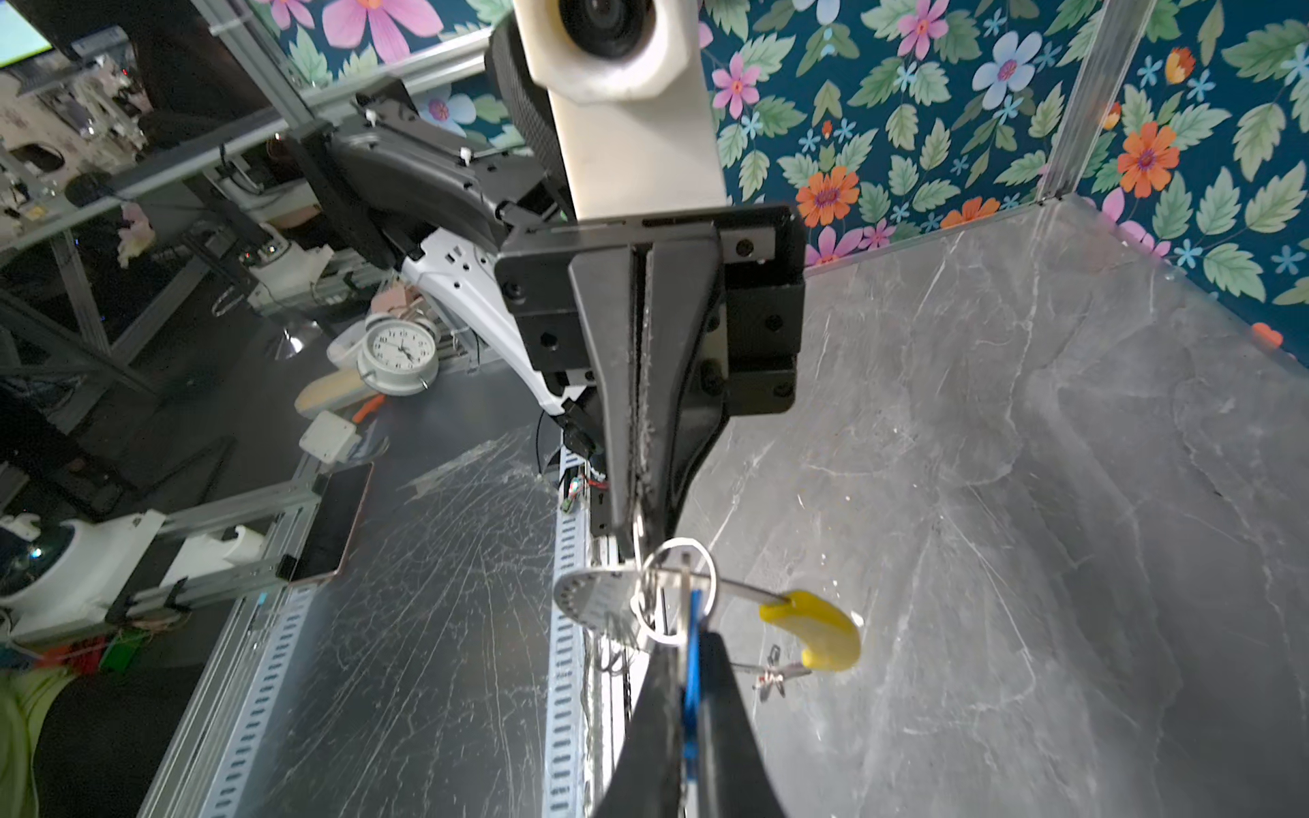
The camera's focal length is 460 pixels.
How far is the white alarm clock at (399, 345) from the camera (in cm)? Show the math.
Real size ≈ 11.8 cm
Endpoints: (394, 394), (402, 320)
Apparent size = sqrt((402 - 394)^2 + (394 - 320)^2) = 74 px
Depth = focal length * real size / apparent size = 460 * 11.8 / 74 = 73.4 cm
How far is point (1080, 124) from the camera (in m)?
0.692
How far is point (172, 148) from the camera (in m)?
0.622
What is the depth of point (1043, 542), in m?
0.447
